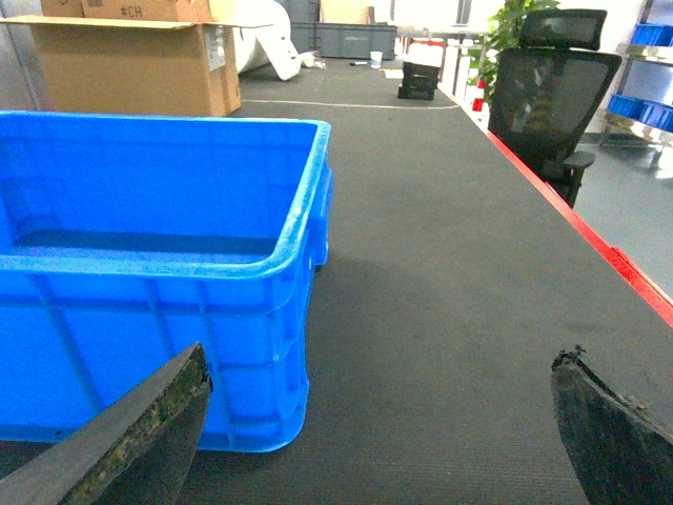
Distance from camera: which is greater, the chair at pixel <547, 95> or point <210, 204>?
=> chair at pixel <547, 95>
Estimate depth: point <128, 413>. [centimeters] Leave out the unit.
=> 7.3
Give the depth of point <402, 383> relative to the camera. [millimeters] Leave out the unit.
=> 378
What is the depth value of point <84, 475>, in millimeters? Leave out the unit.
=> 62
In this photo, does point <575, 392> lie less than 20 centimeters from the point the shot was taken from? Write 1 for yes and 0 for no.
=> 1
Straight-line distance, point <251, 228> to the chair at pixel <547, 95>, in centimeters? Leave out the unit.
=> 180.6
